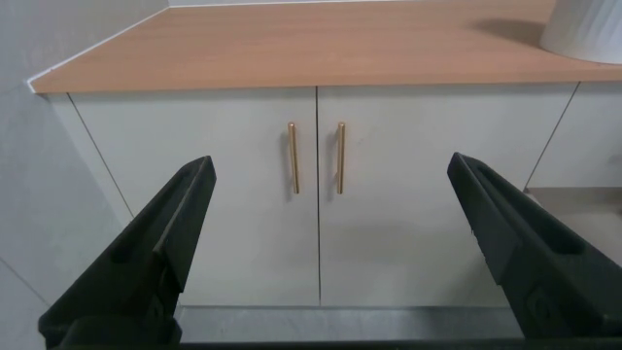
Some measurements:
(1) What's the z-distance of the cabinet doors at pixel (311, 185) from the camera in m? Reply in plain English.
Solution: Estimated at 0.602 m.
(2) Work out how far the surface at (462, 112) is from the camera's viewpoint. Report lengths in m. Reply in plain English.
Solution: It's roughly 0.500 m from the lens.
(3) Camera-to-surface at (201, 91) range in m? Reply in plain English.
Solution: It's about 0.485 m away.
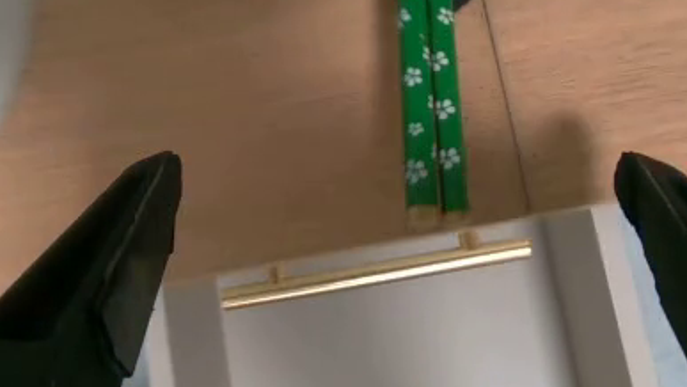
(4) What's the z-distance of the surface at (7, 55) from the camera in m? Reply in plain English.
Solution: Estimated at 0.164 m.
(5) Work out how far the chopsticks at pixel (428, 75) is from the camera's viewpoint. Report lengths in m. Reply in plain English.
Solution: It's roughly 0.149 m from the lens.
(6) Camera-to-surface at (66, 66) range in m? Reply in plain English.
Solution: It's about 0.164 m away.
